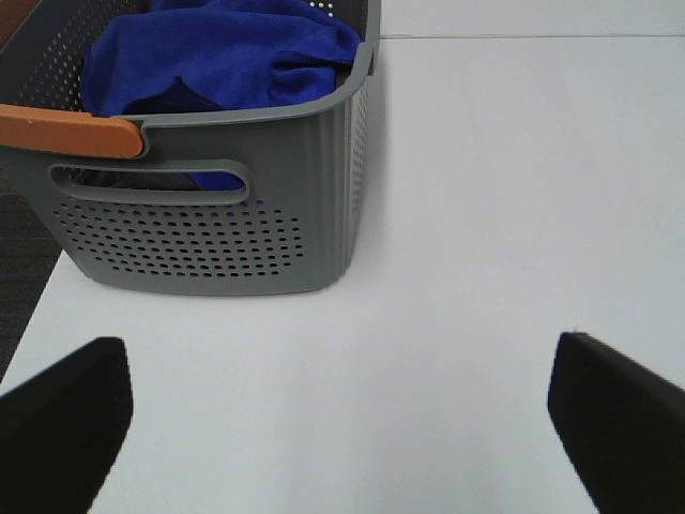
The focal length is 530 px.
In this image, how far are the gripper's fingertips from the grey basket located at (215, 229)?
Answer:
25.1 cm
In this image, how far are the gripper's fingertips from the orange grip located at (64, 133)?
Answer:
23.3 cm
